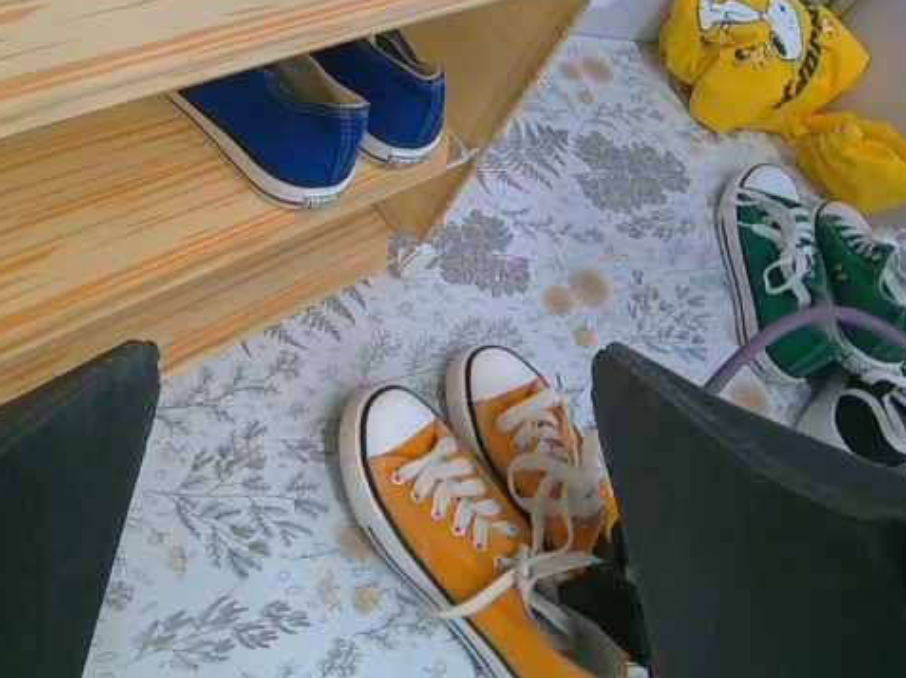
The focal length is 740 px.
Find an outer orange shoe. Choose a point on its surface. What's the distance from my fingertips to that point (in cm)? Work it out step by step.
Where the fingertips would meet: pixel (371, 358), depth ≈ 14.9 cm
Outer orange shoe: pixel (434, 511), depth ≈ 48.4 cm
Ahead = object depth - fingertip depth = 48.4 - 14.9 = 33.5 cm
Right of the fingertips ≈ 3.3 cm
Down from the fingertips ≈ 14.3 cm
Total distance = √(ahead² + right² + down²) = √(33.5² + 3.3² + 14.3²) = 36.6 cm
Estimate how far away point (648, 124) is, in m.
0.833
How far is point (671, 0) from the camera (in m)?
0.855
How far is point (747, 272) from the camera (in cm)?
72.7
